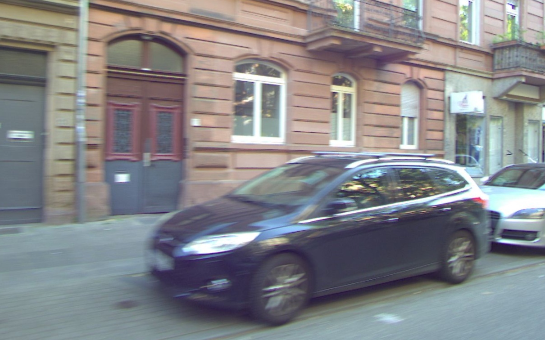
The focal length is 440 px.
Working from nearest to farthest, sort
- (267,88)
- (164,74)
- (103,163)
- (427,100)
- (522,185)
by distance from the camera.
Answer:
(522,185) < (103,163) < (164,74) < (267,88) < (427,100)

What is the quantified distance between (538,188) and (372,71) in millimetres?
6033

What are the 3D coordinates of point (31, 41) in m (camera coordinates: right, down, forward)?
(-4.29, -2.20, 7.48)

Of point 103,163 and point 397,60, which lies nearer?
point 103,163

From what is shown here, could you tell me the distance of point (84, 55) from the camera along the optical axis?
8.05 m

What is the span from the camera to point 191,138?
940cm

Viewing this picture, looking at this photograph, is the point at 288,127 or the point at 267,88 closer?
the point at 288,127

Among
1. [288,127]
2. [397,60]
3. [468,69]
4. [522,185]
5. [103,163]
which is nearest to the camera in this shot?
[522,185]

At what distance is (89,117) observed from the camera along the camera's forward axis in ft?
26.9

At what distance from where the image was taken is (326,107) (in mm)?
11645

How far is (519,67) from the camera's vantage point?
1496 cm

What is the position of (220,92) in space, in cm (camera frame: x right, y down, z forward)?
(-117, -168, 982)

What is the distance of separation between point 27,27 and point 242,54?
4520mm

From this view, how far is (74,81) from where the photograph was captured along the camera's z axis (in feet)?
25.9

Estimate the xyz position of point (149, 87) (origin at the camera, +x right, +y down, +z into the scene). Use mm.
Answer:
(-2615, -1686, 9146)

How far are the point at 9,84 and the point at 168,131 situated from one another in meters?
3.16

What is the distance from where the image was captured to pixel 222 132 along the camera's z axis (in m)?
9.86

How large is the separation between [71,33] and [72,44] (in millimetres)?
202

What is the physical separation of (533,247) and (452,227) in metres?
2.67

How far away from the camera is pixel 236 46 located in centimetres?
993

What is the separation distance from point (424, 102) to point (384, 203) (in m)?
10.0

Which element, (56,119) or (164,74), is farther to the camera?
(164,74)

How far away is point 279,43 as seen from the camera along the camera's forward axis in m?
10.7
